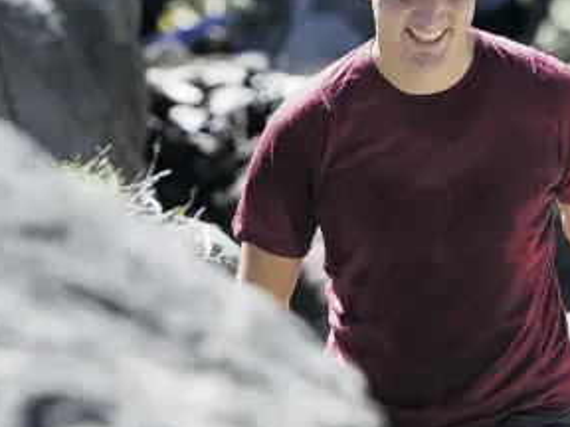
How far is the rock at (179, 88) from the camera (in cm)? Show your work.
Endpoints: (153, 67), (192, 106)
True span: about 28.6 cm
Span in the image = sqrt((192 - 153)^2 + (106 - 67)^2) = 55 px
Focal length: about 3630 px
Depth = focal length * true span / span in the image = 3630 * 28.6 / 55 = 1887.6 cm
